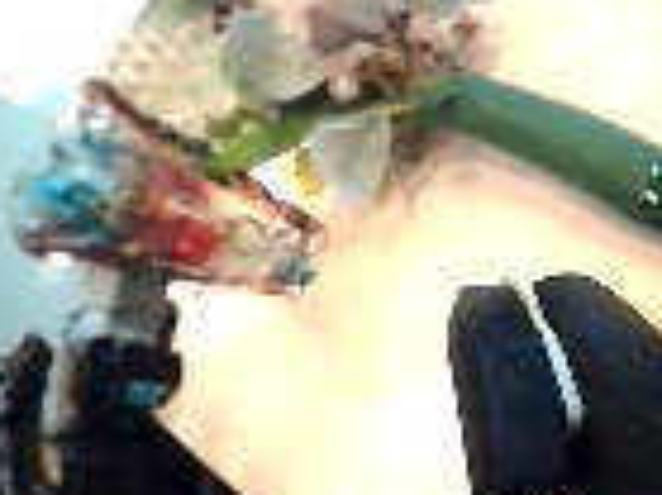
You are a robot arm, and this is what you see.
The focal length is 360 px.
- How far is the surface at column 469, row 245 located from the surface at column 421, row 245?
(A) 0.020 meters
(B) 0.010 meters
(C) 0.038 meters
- C
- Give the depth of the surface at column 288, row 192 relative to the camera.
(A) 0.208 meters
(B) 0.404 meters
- B
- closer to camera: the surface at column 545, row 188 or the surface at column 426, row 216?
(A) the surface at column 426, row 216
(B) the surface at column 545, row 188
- B
